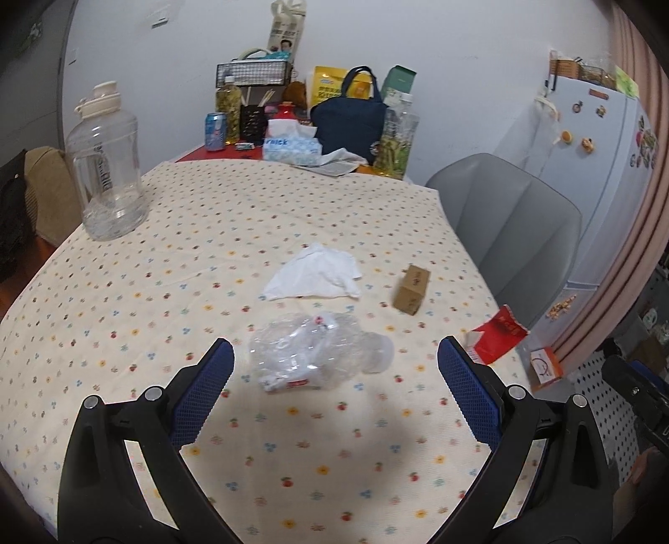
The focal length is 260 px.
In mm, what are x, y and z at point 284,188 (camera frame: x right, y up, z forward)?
(-94, 150, 465)

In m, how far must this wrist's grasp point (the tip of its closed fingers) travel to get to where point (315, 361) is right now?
0.047

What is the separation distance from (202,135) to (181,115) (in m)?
0.148

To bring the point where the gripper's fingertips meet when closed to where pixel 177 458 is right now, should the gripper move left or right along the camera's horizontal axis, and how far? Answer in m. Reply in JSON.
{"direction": "left", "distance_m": 0.036}

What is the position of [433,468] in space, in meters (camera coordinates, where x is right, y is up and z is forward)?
(0.075, -0.151, 0.139)

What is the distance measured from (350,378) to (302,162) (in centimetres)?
50.9

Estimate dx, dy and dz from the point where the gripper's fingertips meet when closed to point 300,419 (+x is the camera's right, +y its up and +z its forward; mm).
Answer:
(-24, -75, 32)

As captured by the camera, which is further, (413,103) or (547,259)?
(413,103)

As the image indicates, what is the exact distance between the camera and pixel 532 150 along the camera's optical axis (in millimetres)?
857

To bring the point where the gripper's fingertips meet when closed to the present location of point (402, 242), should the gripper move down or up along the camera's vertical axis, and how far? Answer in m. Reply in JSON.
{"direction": "up", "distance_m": 0.073}

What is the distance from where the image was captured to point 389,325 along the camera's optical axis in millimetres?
248

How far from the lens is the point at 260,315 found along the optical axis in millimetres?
233

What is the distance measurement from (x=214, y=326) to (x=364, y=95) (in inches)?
31.71

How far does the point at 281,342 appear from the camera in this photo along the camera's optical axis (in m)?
0.195

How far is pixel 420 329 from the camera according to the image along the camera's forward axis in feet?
0.822

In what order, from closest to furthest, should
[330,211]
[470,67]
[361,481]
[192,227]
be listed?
1. [361,481]
2. [192,227]
3. [330,211]
4. [470,67]

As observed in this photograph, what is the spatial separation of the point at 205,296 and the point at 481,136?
3.990 ft

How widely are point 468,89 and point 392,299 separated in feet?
3.495

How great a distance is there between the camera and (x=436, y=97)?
826 millimetres

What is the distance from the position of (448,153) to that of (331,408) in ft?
3.726

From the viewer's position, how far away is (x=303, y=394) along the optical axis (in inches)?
7.07

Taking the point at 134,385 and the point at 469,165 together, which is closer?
the point at 134,385

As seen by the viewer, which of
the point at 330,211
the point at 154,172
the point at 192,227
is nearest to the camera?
the point at 192,227

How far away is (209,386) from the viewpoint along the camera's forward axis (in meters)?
0.081

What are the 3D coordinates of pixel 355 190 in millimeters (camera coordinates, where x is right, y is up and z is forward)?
(43, 158, 511)

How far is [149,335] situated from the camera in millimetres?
185

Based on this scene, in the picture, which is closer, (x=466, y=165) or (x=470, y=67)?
(x=466, y=165)
